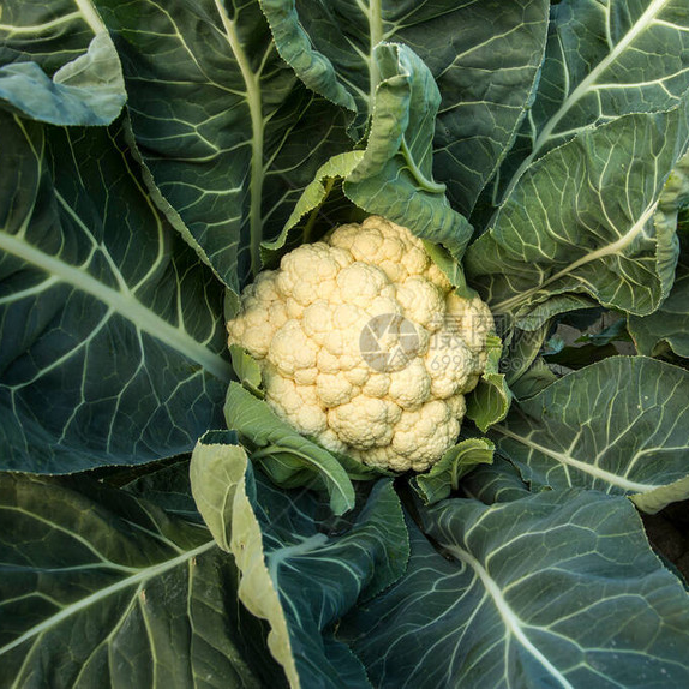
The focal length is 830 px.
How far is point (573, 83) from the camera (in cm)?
59.8
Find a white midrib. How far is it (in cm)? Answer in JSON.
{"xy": [579, 463], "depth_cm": 56.1}
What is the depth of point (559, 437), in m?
0.580
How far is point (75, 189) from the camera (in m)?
0.474
